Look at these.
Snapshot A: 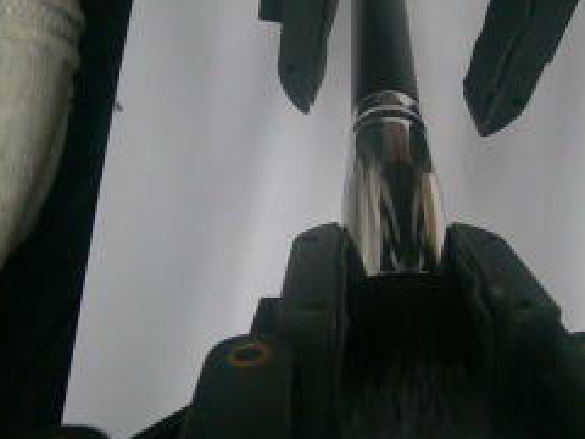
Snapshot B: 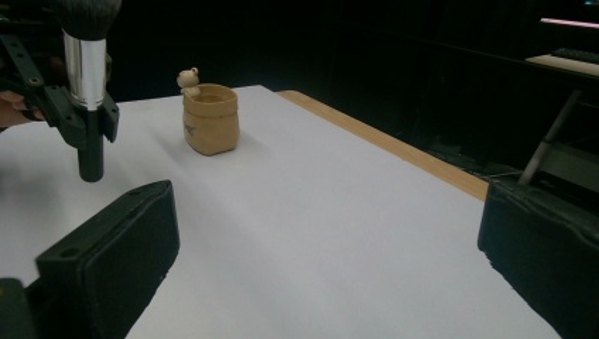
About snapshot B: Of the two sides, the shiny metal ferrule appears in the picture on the left.
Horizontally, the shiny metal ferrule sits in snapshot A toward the right.
